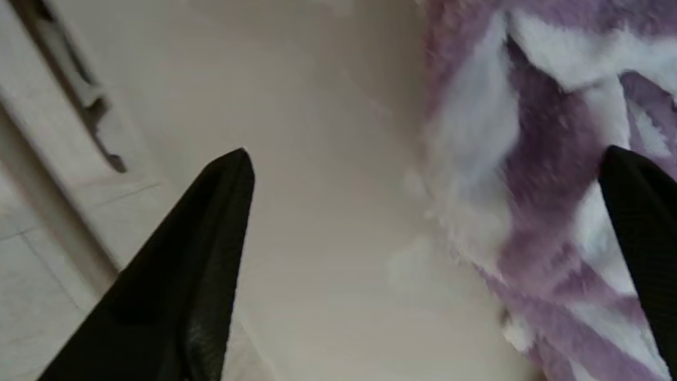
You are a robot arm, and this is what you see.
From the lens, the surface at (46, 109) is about 15.6 cm away.
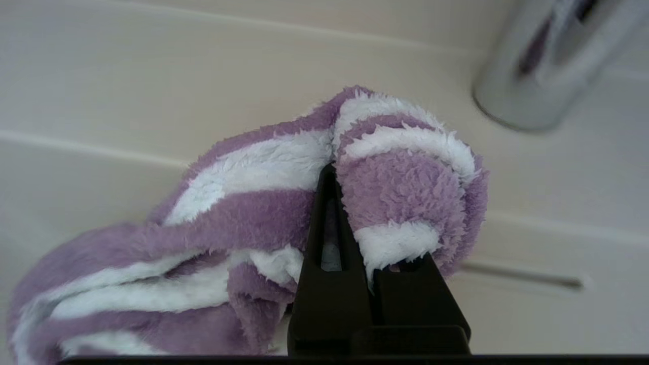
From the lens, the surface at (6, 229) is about 18.6 cm away.
